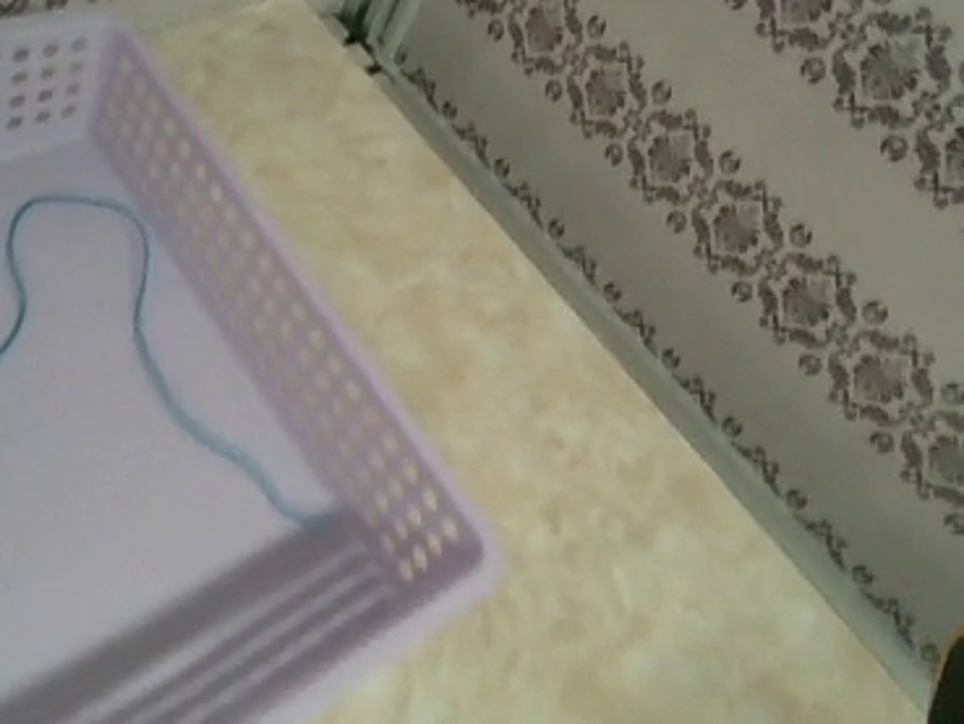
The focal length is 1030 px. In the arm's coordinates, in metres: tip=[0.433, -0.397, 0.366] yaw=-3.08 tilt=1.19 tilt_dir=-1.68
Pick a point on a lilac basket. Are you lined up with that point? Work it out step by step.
Lilac basket: at (286, 364)
Going straight down, the gripper lands: below the picture
Error right in the picture ≈ 0.058 m
Error up in the picture ≈ 0.252 m
Picture right, in the arm's axes = (cos(yaw), sin(yaw)) = (cos(-3.08), sin(-3.08)) = (-0.998, -0.062)
Picture up, in the arm's axes = (-sin(yaw), cos(yaw)) = (0.062, -0.998)
Move = error right × picture right + error up × picture up = 0.058 × (-0.998, -0.062) + 0.252 × (0.062, -0.998) = (-0.042, -0.255) m
New position = tip + move = (0.433, -0.397) + (-0.042, -0.255) = (0.391, -0.652) m
Length of the move = √((-0.042)² + (-0.255)²) = 0.258 m
Lined up (within 0.02 m)? 0.258 ≥ 0.02, so no
